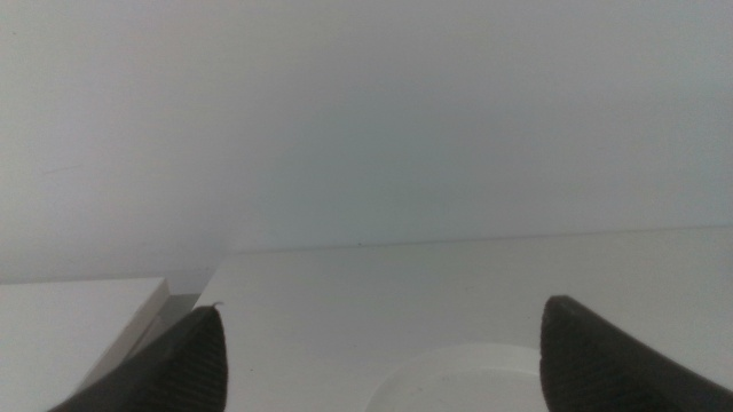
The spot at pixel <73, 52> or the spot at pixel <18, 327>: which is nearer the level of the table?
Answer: It's the spot at pixel <18, 327>.
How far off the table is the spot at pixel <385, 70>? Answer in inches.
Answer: It's 8.4 inches up.
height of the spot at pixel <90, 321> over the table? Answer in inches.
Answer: Its height is 0.0 inches.
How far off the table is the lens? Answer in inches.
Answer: It's 10.5 inches up.
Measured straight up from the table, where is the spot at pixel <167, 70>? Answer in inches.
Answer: It's 9.0 inches up.
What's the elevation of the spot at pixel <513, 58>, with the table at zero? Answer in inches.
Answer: It's 8.5 inches up.
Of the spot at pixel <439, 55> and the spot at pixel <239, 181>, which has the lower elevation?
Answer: The spot at pixel <239, 181> is lower.
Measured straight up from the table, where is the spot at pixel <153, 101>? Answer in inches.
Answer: Its height is 7.7 inches.
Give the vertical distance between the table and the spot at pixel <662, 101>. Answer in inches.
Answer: It's 6.1 inches up.
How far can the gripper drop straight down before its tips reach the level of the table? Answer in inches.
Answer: I'd estimate 7.9 inches.
